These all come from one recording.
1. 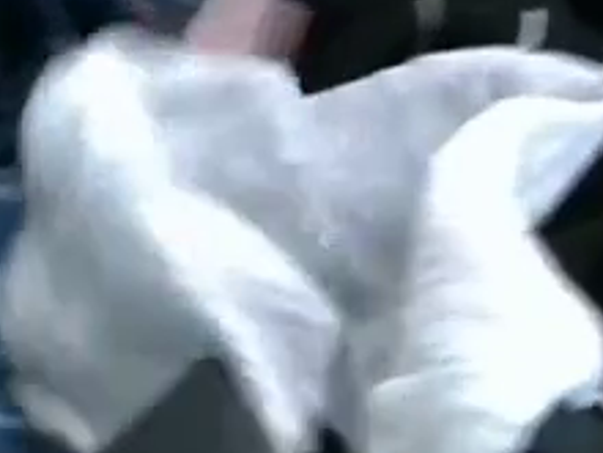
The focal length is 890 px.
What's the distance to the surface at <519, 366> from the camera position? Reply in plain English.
The surface at <519, 366> has a depth from the camera of 87 mm.
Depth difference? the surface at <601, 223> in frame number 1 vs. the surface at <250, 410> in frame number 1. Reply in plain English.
Relative to the camera, the surface at <601, 223> in frame number 1 is deeper than the surface at <250, 410> in frame number 1 by 83 mm.
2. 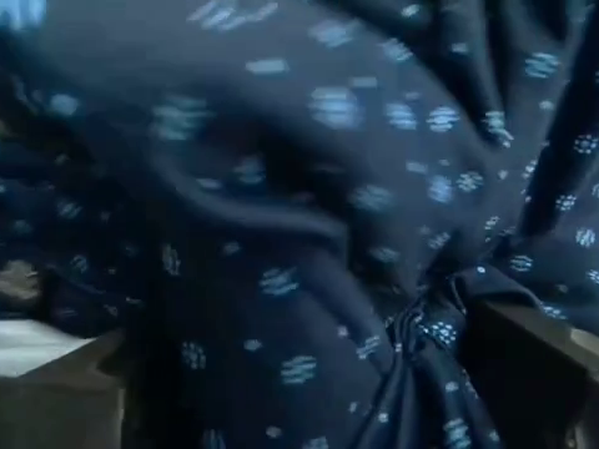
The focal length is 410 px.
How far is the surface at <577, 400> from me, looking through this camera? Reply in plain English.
Measured from the camera, the surface at <577, 400> is 64 mm away.
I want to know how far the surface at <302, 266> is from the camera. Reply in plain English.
The depth at the surface at <302, 266> is 70 mm.
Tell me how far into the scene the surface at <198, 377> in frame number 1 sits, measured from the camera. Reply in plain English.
The range from the camera to the surface at <198, 377> in frame number 1 is 96 mm.
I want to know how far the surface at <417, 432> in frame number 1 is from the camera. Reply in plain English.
The photo places the surface at <417, 432> in frame number 1 at a depth of 86 mm.
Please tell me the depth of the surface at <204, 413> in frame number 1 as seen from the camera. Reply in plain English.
The depth at the surface at <204, 413> in frame number 1 is 88 mm.
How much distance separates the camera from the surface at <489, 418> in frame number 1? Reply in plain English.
The estimated depth of the surface at <489, 418> in frame number 1 from the camera is 87 mm.
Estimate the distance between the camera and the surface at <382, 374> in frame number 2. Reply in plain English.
The surface at <382, 374> in frame number 2 has a depth from the camera of 76 mm.
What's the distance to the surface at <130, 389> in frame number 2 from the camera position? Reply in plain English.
Along the camera's viewing axis, the surface at <130, 389> in frame number 2 is 62 mm out.
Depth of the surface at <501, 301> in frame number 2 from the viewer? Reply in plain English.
The surface at <501, 301> in frame number 2 is at a depth of 89 mm.
